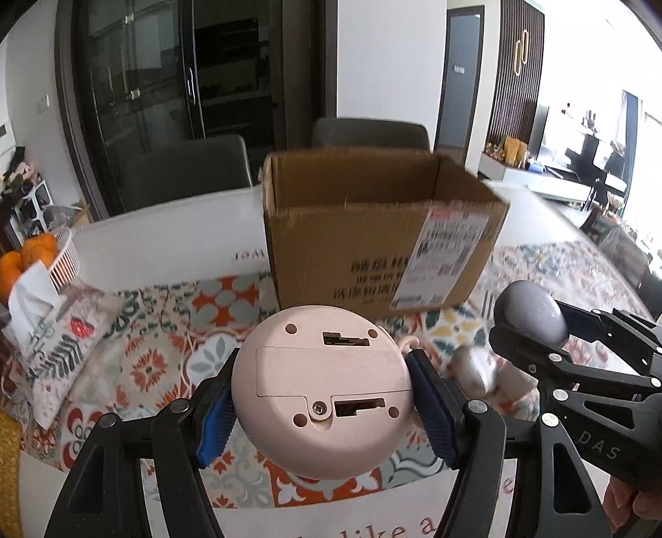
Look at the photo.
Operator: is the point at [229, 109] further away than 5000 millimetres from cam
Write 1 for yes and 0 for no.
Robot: 0
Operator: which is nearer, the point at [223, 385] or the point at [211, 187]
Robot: The point at [223, 385] is in front.
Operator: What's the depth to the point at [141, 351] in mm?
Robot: 265 millimetres.
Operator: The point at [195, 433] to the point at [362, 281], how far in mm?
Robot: Around 207 millimetres, point to point.
